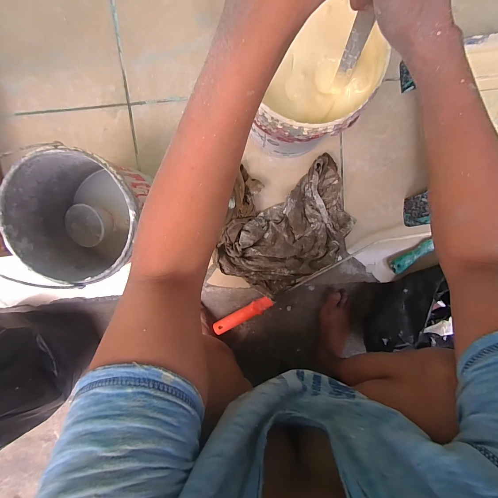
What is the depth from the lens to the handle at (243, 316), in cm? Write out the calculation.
Opposite edges: (213, 332), (271, 299)
Physical span across the view ≈ 14.9 cm
Span in the image = √((271 - 213)² + (332 - 299)²) = 67 px
Focal length ≈ 250 px
Depth = focal length × physical span / span in the image = 250 × 14.9 / 67 = 55.6 cm
